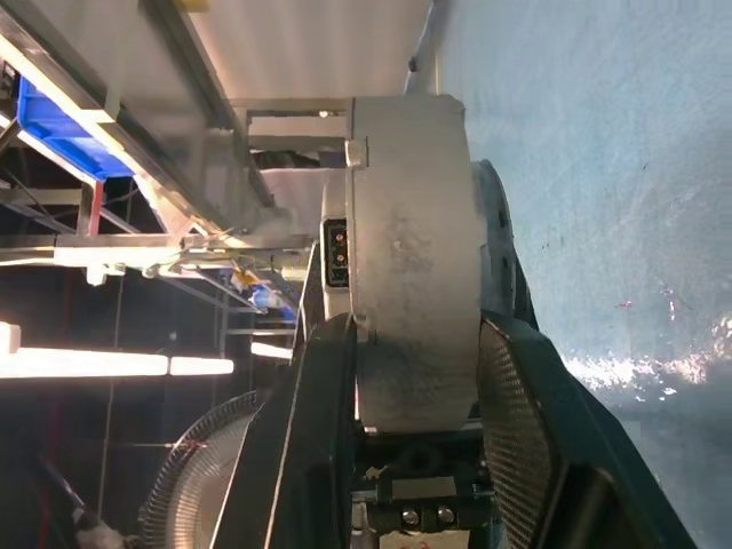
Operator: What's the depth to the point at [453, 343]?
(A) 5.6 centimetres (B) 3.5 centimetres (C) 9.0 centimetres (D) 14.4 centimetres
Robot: (C)
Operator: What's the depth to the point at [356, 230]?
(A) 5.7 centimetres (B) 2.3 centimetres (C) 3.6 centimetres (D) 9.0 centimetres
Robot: (D)
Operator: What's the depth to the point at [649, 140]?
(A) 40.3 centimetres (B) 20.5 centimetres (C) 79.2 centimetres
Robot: (B)
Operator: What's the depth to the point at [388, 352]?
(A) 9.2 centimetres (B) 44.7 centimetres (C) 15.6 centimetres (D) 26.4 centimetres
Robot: (A)
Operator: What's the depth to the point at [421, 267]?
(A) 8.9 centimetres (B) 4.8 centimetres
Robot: (A)
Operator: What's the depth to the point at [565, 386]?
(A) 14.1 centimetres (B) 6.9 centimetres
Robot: (B)
